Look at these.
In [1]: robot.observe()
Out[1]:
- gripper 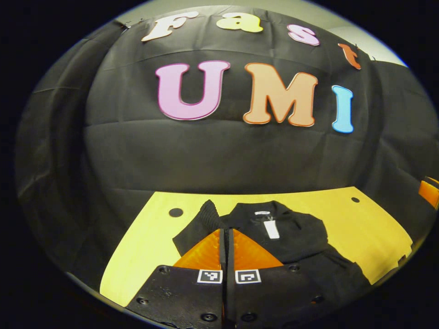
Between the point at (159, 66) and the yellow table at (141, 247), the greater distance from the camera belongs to the point at (159, 66).
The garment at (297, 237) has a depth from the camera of 11.8 in.
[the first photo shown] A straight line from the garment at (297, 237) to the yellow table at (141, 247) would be 16.5 in long.
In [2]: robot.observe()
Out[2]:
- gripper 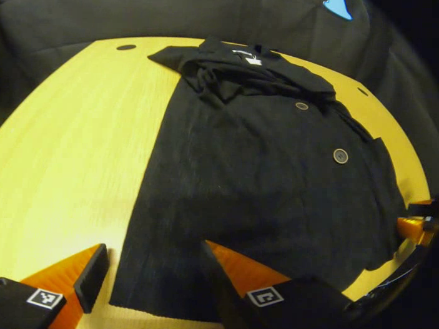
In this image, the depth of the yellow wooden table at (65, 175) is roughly 5.6 in.
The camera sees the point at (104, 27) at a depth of 16.5 in.
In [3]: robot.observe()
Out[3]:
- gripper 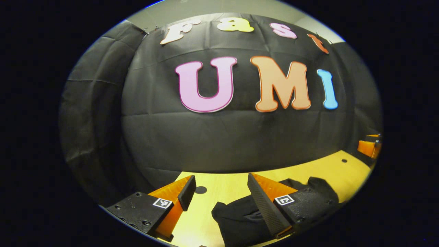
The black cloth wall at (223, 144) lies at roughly 18.7 in from the camera.
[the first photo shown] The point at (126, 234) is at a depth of 12.3 in.
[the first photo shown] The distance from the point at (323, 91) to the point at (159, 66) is 29.1 in.
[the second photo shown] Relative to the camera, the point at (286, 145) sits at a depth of 9.3 in.
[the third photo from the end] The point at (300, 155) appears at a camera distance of 22.6 in.
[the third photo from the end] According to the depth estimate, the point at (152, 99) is 19.5 in from the camera.
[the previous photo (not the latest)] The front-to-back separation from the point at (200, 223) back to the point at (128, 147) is 1.1 in.
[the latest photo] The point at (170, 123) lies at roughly 18.9 in from the camera.
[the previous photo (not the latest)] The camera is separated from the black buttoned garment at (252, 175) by 7.8 in.
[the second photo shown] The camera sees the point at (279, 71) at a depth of 13.1 in.
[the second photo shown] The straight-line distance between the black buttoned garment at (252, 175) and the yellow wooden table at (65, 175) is 7.2 in.
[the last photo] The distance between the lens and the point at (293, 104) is 16.5 in.
